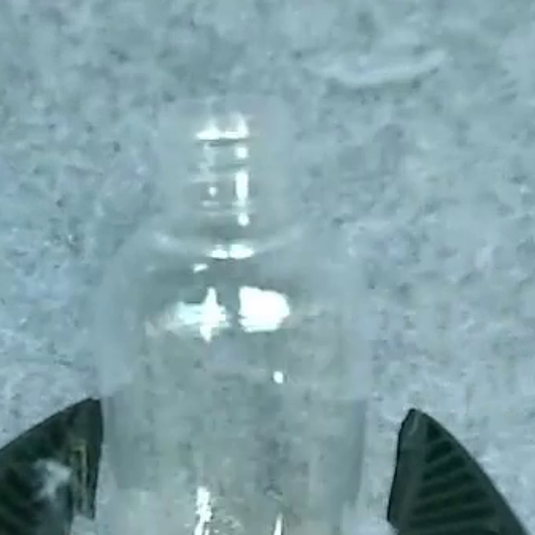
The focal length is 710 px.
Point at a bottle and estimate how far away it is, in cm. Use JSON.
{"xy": [232, 364], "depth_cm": 12.2}
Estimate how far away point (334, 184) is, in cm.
11.8
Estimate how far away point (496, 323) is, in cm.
12.6
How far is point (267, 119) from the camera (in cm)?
11.4
